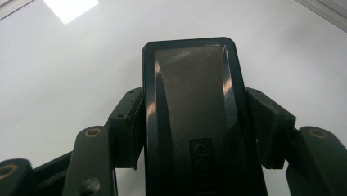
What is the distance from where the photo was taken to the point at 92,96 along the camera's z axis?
12.7 centimetres

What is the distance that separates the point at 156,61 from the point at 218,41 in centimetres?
3.4

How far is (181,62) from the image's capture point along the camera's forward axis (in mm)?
87

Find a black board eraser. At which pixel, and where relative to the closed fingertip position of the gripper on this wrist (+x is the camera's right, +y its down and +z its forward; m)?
(192, 101), offset (-0.001, 0.000, -0.030)

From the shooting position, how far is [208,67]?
3.39 inches

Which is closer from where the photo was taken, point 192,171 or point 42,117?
point 192,171

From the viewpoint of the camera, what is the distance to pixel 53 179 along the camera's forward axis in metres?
0.060

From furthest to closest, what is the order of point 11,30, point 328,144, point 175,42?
point 11,30, point 175,42, point 328,144

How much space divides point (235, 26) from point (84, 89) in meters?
0.131

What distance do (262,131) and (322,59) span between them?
0.108 metres

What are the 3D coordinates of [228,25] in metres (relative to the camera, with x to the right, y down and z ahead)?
(0.047, -0.061, 0.150)

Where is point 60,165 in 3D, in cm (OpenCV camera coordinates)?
(-4.1, 2.4, 6.3)

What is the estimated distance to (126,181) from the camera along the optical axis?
3.96 inches

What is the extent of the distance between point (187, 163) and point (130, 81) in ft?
0.268

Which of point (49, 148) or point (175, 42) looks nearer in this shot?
point (175, 42)

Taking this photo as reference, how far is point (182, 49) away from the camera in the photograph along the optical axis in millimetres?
90

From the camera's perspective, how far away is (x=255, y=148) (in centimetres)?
7.8

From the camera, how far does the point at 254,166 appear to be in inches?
2.90
